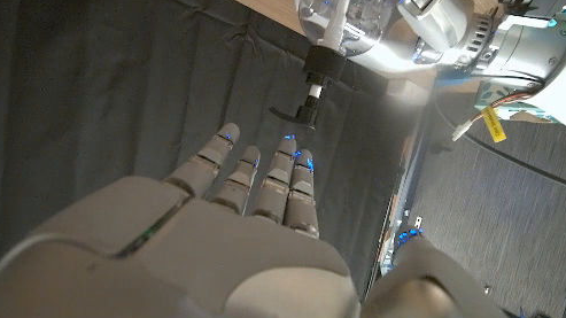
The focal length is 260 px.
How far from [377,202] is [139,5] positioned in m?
0.937

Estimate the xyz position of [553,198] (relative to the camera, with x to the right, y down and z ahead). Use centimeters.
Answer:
(159.5, 21.2, 151.3)

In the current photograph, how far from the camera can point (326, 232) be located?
907 mm

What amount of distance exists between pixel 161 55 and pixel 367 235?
0.906 metres

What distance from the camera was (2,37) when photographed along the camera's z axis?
16.90 inches

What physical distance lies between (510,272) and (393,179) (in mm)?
1183

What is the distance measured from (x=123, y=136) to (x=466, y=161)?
210.9 centimetres

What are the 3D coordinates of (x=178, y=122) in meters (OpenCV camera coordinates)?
(-0.241, -0.079, 0.593)

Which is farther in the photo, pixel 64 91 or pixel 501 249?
pixel 501 249

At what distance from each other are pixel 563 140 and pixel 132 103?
2.408 m

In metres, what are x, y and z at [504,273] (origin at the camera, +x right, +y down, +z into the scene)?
(1.335, 0.639, 1.554)

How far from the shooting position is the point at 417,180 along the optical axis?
2150mm

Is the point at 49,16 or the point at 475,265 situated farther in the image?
the point at 475,265

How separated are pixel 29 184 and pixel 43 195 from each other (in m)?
0.029

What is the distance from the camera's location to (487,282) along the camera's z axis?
1612 millimetres

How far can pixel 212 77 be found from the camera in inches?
23.99

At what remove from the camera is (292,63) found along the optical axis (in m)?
0.707

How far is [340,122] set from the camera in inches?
32.96

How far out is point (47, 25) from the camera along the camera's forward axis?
45.3 cm

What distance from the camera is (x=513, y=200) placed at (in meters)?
1.585

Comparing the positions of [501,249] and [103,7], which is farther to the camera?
[501,249]
